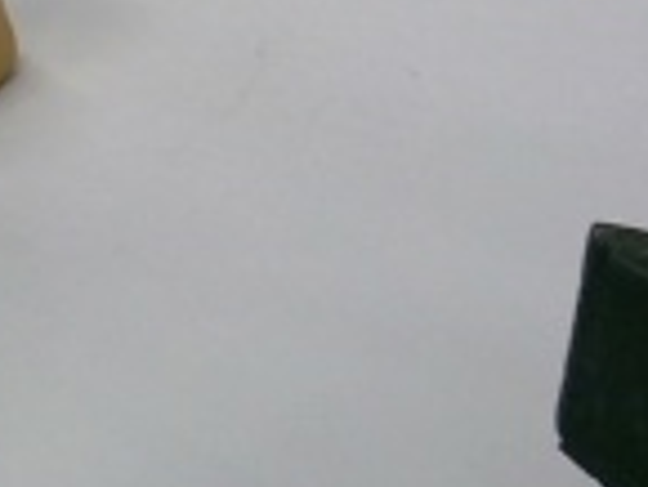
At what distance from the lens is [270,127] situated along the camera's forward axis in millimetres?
357

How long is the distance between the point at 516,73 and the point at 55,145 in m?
0.169

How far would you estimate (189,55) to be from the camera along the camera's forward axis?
398 millimetres

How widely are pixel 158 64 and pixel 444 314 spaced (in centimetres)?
17.5

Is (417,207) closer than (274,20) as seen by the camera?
Yes

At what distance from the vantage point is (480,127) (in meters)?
0.349

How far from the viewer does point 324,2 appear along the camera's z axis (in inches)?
16.55

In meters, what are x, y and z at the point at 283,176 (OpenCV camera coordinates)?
(-0.014, -0.023, 0.335)

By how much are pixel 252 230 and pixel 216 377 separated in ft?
0.204

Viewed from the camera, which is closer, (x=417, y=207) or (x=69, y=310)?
(x=69, y=310)

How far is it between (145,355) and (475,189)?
0.118m

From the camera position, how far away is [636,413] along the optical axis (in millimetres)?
94

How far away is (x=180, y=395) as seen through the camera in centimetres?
26.6

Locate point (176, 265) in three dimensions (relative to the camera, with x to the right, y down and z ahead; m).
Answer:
(-0.046, 0.007, 0.304)

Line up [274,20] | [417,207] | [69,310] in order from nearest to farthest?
1. [69,310]
2. [417,207]
3. [274,20]

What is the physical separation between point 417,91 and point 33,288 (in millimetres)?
157

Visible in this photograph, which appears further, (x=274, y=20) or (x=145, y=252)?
(x=274, y=20)

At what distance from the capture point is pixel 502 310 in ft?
0.937

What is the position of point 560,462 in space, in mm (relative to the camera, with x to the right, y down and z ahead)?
(53, 51, 249)

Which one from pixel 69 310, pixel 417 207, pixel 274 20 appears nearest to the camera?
pixel 69 310

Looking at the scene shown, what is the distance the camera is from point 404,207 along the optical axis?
320 millimetres

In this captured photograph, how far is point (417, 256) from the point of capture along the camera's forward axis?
11.94 inches

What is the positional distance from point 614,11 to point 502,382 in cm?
19.0
